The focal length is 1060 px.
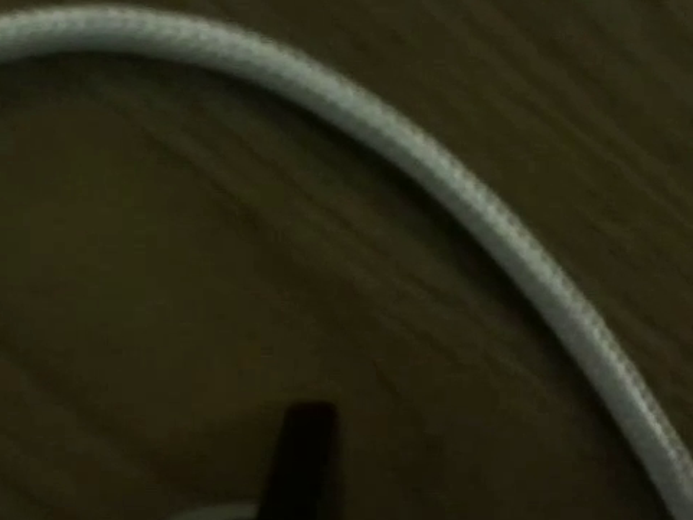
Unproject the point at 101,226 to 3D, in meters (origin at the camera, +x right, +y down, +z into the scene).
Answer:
(-0.036, -0.005, 0.158)

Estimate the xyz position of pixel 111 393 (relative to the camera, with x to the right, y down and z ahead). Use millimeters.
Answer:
(-35, 21, 163)

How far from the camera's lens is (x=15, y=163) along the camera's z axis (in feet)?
0.516

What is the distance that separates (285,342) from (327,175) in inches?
1.03

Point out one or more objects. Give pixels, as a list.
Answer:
- white rope (107, 30)

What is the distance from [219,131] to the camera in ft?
0.507

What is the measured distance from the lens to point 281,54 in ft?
0.490

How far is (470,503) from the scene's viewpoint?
0.164 metres

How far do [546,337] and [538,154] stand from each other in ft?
0.091

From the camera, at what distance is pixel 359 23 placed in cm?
15.0

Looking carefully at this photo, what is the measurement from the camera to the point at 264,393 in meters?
0.162

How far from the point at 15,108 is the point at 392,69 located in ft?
0.177

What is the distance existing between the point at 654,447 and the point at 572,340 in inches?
0.83

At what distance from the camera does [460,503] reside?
6.45 inches

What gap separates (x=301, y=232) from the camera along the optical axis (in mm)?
157
